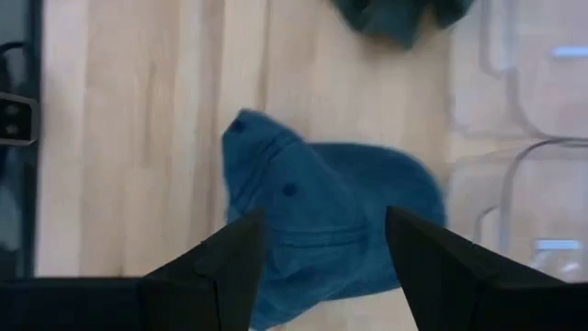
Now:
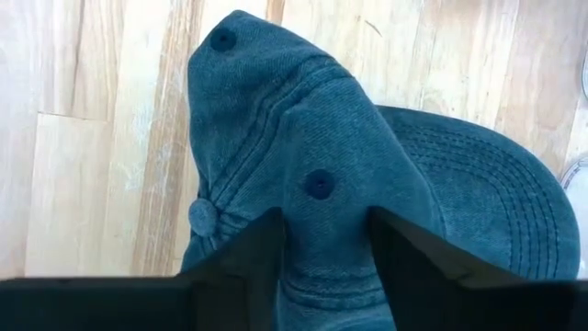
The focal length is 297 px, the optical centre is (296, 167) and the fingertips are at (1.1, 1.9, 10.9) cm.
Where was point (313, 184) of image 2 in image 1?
[287, 190]
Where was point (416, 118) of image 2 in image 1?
[349, 149]
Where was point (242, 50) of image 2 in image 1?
[248, 131]
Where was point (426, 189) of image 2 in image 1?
[345, 188]
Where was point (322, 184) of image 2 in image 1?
[292, 192]
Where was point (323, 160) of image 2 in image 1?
[291, 181]
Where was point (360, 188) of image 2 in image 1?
[310, 192]
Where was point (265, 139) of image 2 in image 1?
[262, 172]
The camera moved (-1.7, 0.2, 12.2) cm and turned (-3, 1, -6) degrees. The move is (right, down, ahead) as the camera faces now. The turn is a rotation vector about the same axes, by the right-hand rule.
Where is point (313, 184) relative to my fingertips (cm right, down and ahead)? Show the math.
In image 1: (287, 190)
Lens distortion: small
Without the rotation = (287, 190) rotated by (3, -1, 6) degrees = (280, 173)
Shift in x = 280 - 313 = -33 px
Pixels from centre = 280 - 296 = -16 px
Depth = (focal length * move right - pixels from centre * move ahead) / shift = (297 * (-1.7) - (-16) * 12.2) / (-33) = (-504.9 - (-195.2)) / (-33) = -309.7 / (-33) = 9.4 cm
Right of the camera = (x - centre x) * depth / focal length = (313 - 296) * 9.4 / 297 = 0.5 cm
Down from the camera = (y - centre y) * depth / focal length = (184 - 167) * 9.4 / 297 = 0.5 cm
Offset = (right, down, depth) - fingertips = (0.5, 0.5, 9.4) - (1.1, 1.9, 10.9) = (-0.6, -1.4, -1.5) cm
Would the fingertips close on that exact spot? maybe
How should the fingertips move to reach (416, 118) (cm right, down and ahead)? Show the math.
In image 1: (349, 149)
Lens distortion: small
Without the rotation = (349, 149) rotated by (3, -1, 6) degrees = (346, 139)
Shift in x = 346 - 416 = -70 px
Pixels from centre = 346 - 296 = 50 px
Depth = (focal length * move right - pixels from centre * move ahead) / shift = (297 * (-1.7) - 50 * 12.2) / (-70) = (-504.9 - 610) / (-70) = -1114.9 / (-70) = 15.9 cm
Right of the camera = (x - centre x) * depth / focal length = (416 - 296) * 15.9 / 297 = 6.4 cm
Down from the camera = (y - centre y) * depth / focal length = (118 - 167) * 15.9 / 297 = -2.6 cm
Offset = (right, down, depth) - fingertips = (6.4, -2.6, 15.9) - (1.1, 1.9, 10.9) = (5.3, -4.5, 5.0) cm
Would the fingertips close on that exact spot? no
